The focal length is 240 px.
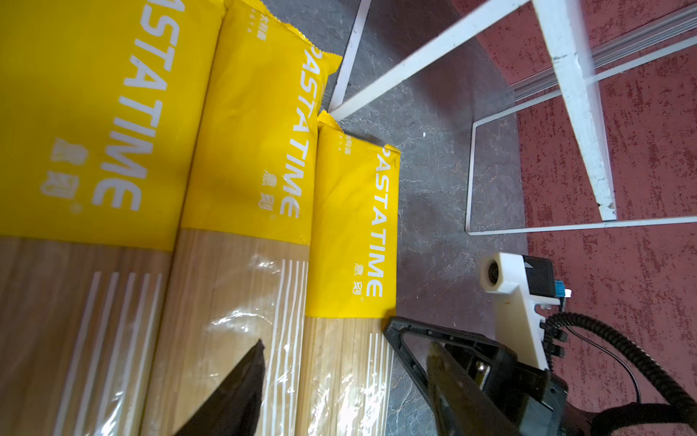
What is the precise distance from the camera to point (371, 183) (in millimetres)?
214

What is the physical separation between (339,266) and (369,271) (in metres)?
0.029

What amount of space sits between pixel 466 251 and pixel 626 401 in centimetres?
49.7

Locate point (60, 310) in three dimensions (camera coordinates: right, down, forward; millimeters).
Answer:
(-111, 34, 95)

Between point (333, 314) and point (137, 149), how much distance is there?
0.145m

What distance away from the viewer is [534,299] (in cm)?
18.6

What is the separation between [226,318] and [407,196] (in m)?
0.226

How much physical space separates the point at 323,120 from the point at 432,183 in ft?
0.632

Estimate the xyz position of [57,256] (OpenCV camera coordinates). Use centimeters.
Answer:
(-11.3, 1.5, 9.6)

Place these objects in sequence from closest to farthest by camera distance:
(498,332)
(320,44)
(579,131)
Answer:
(579,131)
(498,332)
(320,44)

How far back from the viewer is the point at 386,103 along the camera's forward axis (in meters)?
0.287

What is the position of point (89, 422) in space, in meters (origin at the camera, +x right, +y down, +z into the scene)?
(-0.101, 0.076, 0.096)

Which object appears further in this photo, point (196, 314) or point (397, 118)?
point (397, 118)

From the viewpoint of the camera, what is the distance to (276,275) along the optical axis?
0.151 m

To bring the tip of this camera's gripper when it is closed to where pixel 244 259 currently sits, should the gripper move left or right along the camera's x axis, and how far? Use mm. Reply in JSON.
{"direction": "left", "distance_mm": 58}

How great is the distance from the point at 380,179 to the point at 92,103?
18.3 cm

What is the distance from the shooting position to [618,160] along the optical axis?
21.43 inches

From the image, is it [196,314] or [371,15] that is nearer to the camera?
[196,314]

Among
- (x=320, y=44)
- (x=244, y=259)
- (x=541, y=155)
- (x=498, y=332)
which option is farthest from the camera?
(x=541, y=155)

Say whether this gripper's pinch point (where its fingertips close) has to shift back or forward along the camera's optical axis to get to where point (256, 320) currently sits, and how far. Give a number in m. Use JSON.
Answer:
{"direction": "forward", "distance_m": 0.045}

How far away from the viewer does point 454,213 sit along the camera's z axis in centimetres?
37.0

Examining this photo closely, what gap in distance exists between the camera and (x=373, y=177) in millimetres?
216

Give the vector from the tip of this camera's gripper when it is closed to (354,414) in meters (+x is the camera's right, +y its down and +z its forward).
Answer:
(0.006, 0.085, 0.083)

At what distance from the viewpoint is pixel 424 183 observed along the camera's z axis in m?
0.323

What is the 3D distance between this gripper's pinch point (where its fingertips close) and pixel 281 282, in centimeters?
7.1

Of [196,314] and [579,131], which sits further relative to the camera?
[579,131]

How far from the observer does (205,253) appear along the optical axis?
128mm
